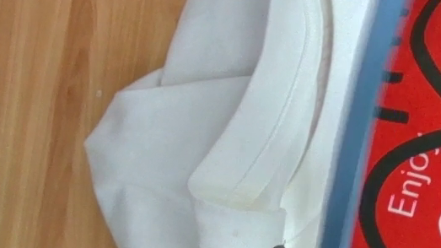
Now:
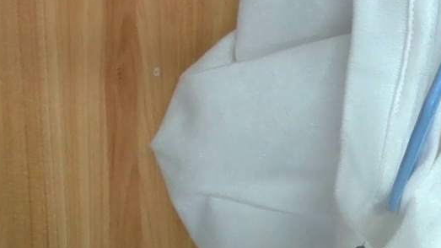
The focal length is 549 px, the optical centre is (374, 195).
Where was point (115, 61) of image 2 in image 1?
[67, 81]
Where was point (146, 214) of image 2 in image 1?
[72, 203]
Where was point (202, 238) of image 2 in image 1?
[114, 220]
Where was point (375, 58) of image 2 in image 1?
[256, 89]
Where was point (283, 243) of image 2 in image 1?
[177, 226]
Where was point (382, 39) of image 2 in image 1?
[262, 76]
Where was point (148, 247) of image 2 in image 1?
[69, 231]
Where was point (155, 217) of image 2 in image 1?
[79, 206]
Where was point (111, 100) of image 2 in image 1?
[59, 111]
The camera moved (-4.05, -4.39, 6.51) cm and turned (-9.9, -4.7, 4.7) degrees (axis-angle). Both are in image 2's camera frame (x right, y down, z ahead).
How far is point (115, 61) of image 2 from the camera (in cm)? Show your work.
Same point in image 1: (67, 81)
Lens distortion: small
Without the rotation = (67, 81) rotated by (9.9, 4.7, -4.7) degrees = (99, 9)
Parallax in y = 9 − 61 = -52 px
Pixels from centre = 9 − 195 = -186 px
Depth = (focal length × move down − pixels from centre × move ahead) ÷ parallax = (549 × (-4.39) − (-186) × 6.51) ÷ (-52) = (-2410.11 − (-1210.86)) ÷ (-52) = -1199.25 ÷ (-52) = 23.1 cm
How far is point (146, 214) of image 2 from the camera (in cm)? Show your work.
Same point in image 1: (72, 203)
Lens distortion: small
Without the rotation = (72, 203) rotated by (9.9, 4.7, -4.7) degrees = (124, 131)
Parallax in y = 131 − 214 = -83 px
Pixels from centre = 131 − 195 = -64 px
Depth = (focal length × move down − pixels from centre × move ahead) ÷ parallax = (549 × (-4.39) − (-64) × 6.51) ÷ (-83) = (-2410.11 − (-416.64)) ÷ (-83) = -1993.47 ÷ (-83) = 24.0 cm
